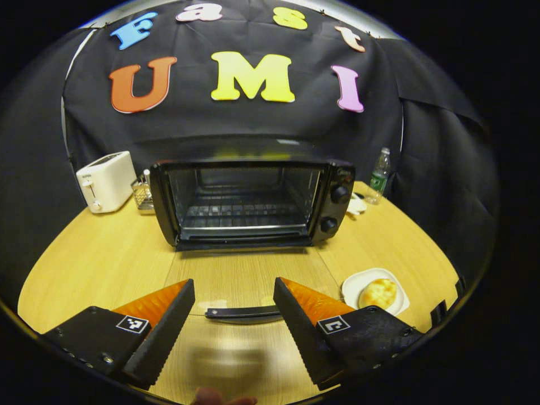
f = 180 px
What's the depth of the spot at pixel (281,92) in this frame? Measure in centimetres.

around 58.4 centimetres

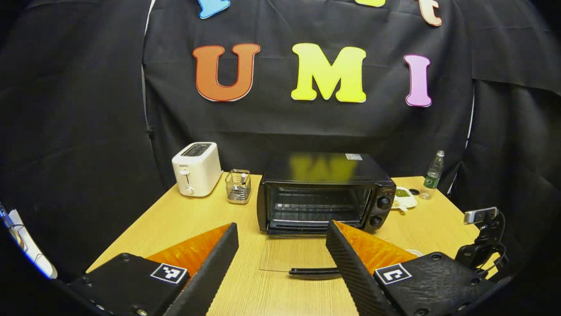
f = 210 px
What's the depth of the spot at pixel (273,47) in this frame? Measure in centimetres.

around 73.7 centimetres

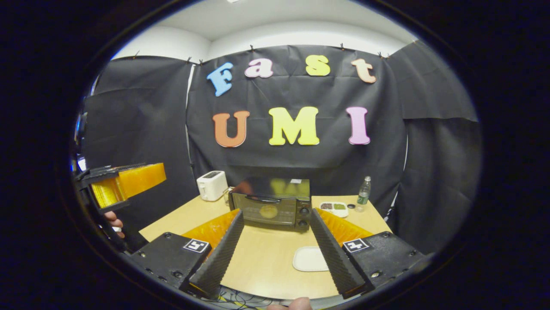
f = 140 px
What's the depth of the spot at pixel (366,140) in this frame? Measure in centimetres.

around 83.0 centimetres

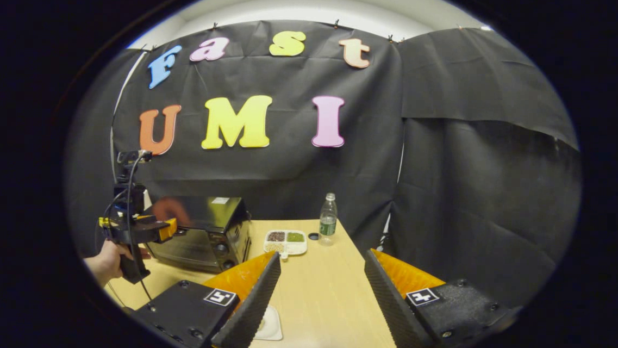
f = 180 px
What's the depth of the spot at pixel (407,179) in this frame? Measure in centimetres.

around 87.7 centimetres

